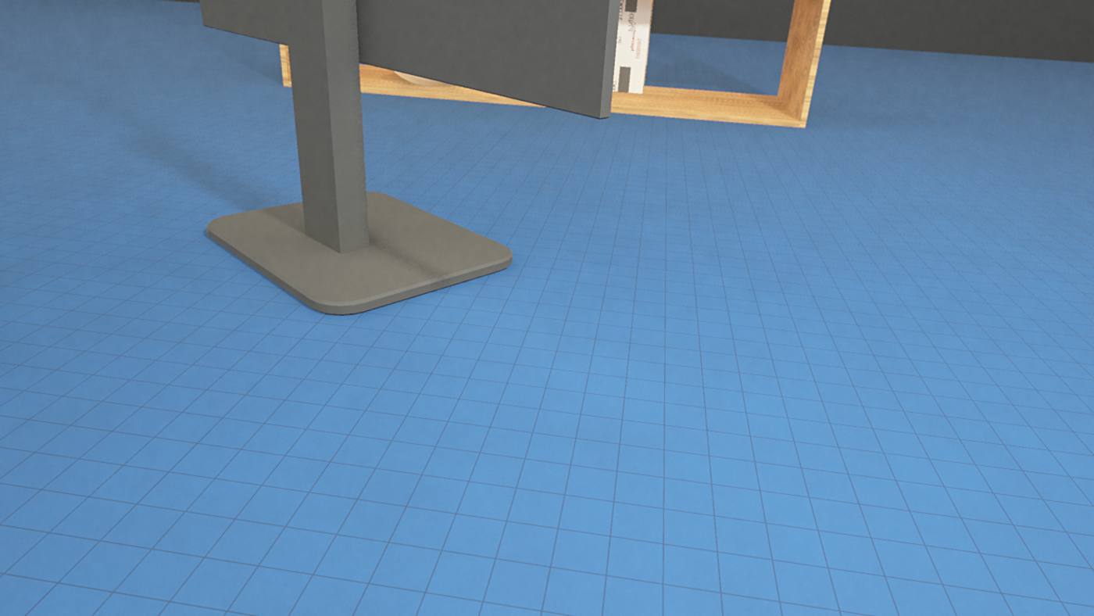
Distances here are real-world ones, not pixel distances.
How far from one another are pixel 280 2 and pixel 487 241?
24.6 centimetres

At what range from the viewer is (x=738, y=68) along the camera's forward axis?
6.197ft

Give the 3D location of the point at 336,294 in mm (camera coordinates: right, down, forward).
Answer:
(-141, -9, 487)

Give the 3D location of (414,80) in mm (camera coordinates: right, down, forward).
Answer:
(-234, -401, 1288)

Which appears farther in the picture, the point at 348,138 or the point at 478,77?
the point at 348,138

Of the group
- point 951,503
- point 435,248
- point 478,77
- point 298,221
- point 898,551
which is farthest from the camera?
point 298,221

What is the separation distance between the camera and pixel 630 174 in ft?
2.794

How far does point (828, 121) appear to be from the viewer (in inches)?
48.95

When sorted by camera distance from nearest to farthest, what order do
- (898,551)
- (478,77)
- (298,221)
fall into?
(898,551) → (478,77) → (298,221)

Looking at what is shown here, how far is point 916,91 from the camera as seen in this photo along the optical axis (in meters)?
1.652

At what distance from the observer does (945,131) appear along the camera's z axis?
1214mm

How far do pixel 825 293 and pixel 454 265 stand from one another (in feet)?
0.931

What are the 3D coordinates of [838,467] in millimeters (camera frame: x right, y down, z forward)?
(144, 78, 360)

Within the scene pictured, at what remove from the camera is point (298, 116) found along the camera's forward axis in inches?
21.43

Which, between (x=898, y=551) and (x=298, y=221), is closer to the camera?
(x=898, y=551)

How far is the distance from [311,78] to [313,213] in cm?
10.4

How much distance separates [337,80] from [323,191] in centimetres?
8.5

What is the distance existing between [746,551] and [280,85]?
122.9 centimetres

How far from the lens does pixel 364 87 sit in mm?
1260

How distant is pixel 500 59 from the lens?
409 mm

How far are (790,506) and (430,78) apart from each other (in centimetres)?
32.4

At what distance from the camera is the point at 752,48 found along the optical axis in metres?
2.450

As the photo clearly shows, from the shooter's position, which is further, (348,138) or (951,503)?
(348,138)
